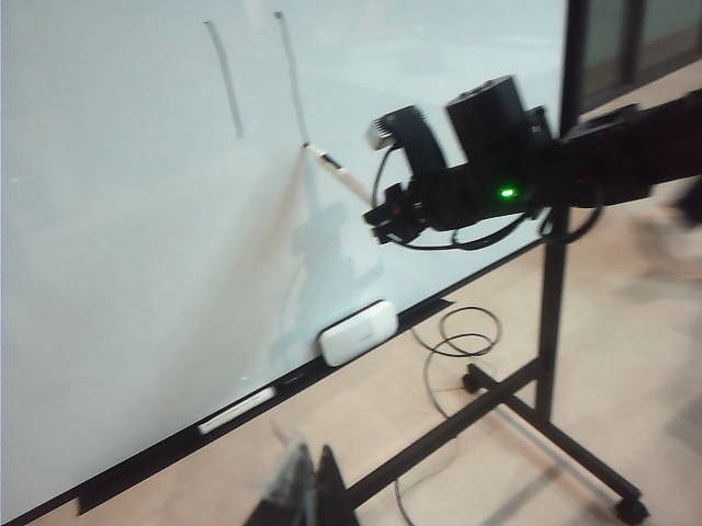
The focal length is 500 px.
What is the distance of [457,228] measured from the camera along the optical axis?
1.599 ft

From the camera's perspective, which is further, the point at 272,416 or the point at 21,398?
the point at 272,416

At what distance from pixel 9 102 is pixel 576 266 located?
6.373 ft

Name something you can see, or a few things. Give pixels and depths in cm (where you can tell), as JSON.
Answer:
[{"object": "black wheeled stand", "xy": [548, 330], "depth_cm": 111.8}, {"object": "loose cable", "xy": [461, 330]}, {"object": "marker pen", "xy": [330, 163], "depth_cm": 62.7}]

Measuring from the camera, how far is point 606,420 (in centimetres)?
138.2

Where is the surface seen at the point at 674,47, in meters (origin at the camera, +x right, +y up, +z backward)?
(2.247, 1.556, -3.570)

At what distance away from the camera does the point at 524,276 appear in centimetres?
197.4

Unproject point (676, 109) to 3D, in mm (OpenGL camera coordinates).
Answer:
(215, 106, -339)

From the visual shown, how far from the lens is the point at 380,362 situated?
5.576 ft

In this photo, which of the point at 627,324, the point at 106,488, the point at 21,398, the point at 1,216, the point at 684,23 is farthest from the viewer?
the point at 684,23

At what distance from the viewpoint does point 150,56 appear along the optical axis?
480mm

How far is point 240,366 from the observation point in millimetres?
686

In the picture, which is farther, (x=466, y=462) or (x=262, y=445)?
(x=262, y=445)

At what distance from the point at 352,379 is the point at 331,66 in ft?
4.040

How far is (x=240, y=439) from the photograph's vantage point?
1518 mm

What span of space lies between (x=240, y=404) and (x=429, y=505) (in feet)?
2.531

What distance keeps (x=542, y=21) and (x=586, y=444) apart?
3.535ft

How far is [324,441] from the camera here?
4.815ft
